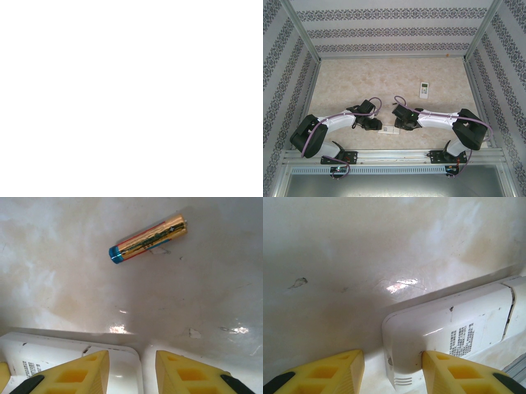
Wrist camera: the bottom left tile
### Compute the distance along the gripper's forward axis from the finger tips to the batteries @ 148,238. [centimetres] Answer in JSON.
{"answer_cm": 1.8}

